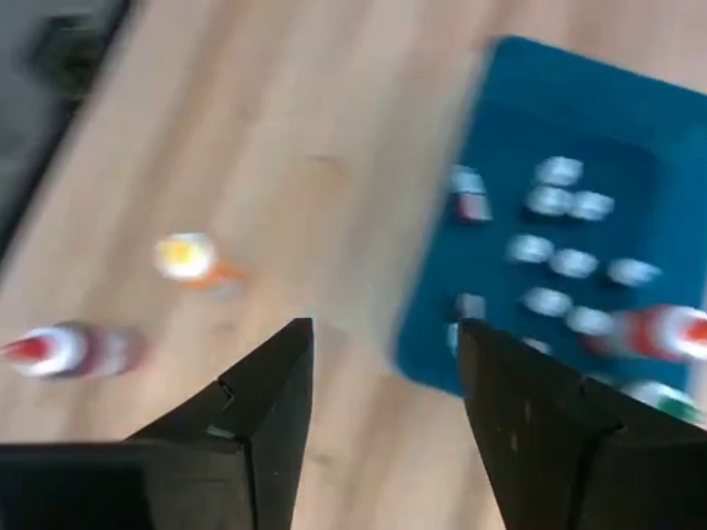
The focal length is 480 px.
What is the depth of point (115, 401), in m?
0.354
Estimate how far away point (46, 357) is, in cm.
26.3
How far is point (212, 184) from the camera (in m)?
0.387
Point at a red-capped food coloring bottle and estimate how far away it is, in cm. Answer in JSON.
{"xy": [65, 351], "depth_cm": 27.0}
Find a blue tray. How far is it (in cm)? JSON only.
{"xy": [566, 105], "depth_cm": 38.4}
